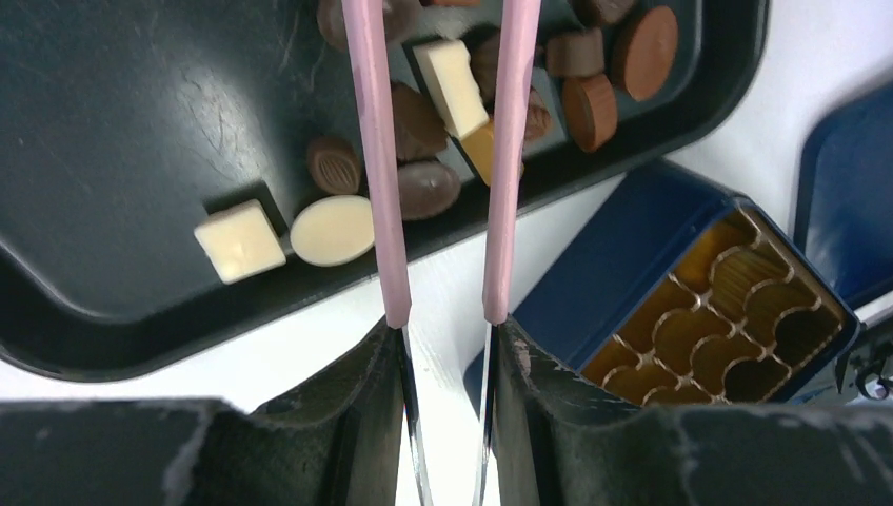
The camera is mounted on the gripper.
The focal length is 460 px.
To set a cup down right next to the blue box lid at pixel column 845, row 199, which side of the image should it go on, left or right? right
If you stood in front of the camera looking at it, would the blue box lid at pixel column 845, row 199 be on your left? yes
Which vertical edge of the picture, left or right, is nearest to the black tray at pixel column 172, row 97? left
